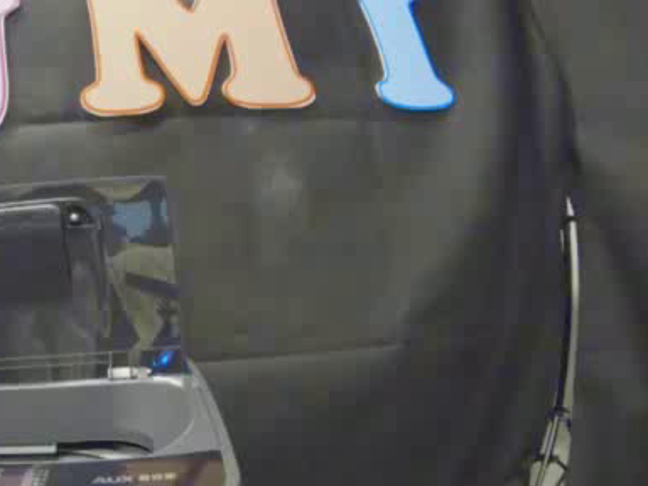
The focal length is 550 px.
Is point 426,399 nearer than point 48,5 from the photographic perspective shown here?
No

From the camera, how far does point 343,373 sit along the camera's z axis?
0.798m

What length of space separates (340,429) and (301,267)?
28.2 cm

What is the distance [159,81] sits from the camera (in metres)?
0.707

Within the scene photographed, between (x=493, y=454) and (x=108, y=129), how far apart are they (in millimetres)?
899

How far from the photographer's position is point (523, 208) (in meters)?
0.971

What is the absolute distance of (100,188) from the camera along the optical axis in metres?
0.541

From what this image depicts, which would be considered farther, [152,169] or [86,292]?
[152,169]

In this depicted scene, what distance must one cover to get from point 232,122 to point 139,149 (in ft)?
0.456

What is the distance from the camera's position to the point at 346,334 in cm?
80.1

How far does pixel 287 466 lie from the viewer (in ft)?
2.496

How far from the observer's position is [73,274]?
518mm

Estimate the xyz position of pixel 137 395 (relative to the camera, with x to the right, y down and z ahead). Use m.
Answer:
(-0.170, 0.166, 0.481)

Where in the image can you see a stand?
(549, 453)

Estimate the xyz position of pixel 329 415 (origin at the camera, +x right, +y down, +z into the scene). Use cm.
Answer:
(2.2, 28.4, 78.9)

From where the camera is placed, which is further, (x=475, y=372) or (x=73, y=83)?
(x=475, y=372)

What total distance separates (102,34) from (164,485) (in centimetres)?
65.9

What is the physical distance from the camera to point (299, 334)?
0.771 m
